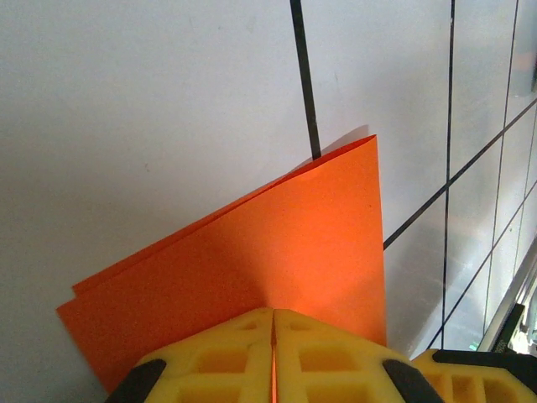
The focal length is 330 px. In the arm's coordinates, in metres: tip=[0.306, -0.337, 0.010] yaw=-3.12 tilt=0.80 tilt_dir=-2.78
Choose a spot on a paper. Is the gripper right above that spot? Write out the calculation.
Paper: pixel (297, 245)
Where the gripper would land: (267, 321)
Error right in the image ≈ 0.011 m
Error up in the image ≈ 0.021 m
Image right, in the arm's axes = (cos(yaw), sin(yaw)) = (cos(-3.12), sin(-3.12)) = (-1.000, -0.022)
Image up, in the arm's axes = (-sin(yaw), cos(yaw)) = (0.022, -1.000)
Move = error right × image right + error up × image up = 0.011 × (-1.000, -0.022) + 0.021 × (0.022, -1.000) = (-0.011, -0.021) m
Goal = tip + move = (0.306, -0.337) + (-0.011, -0.021) = (0.295, -0.358) m
Distance to move = √((-0.011)² + (-0.021)²) = 0.024 m
Lined up (within 0.02 m)? 0.024 ≥ 0.02, so no
